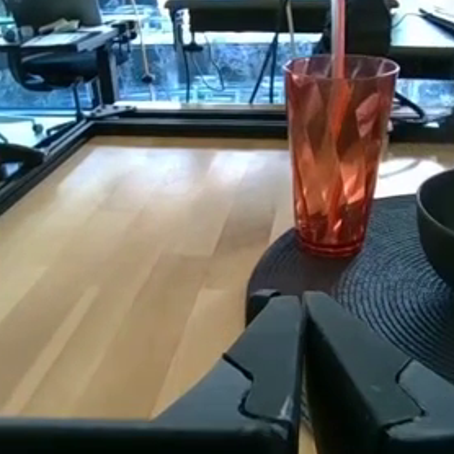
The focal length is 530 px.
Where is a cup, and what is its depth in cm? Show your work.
Position in the image: (340, 100)
Opposite edges: (291, 156), (381, 156)
Apparent span = 381 - 291 = 90 px
Real span ≈ 7.4 cm
Distance = focal length × real span / apparent span = 530 × 7.4 / 90 = 43.6 cm
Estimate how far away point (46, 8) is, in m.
2.034
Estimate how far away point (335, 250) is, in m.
0.468
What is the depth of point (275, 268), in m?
0.458
